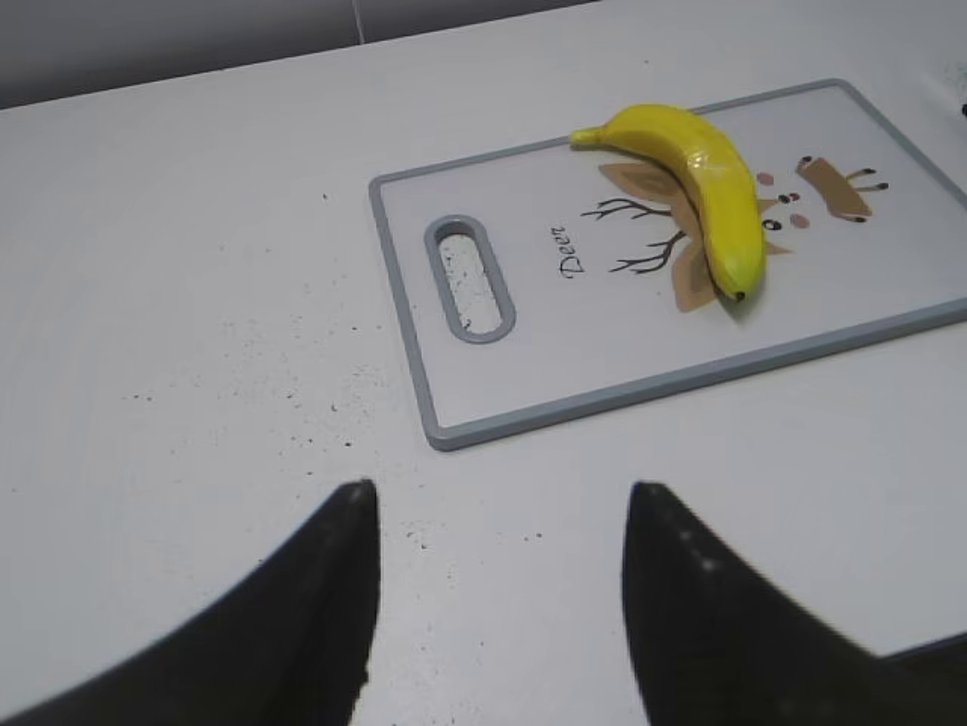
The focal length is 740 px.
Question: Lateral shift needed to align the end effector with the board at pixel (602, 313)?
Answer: 6.0 centimeters to the right

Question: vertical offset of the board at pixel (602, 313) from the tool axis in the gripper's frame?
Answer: 5.9 centimeters down

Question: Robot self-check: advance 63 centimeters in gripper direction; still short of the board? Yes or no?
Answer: no

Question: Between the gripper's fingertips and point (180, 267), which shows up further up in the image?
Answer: point (180, 267)

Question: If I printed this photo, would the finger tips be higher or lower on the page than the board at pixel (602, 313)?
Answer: lower

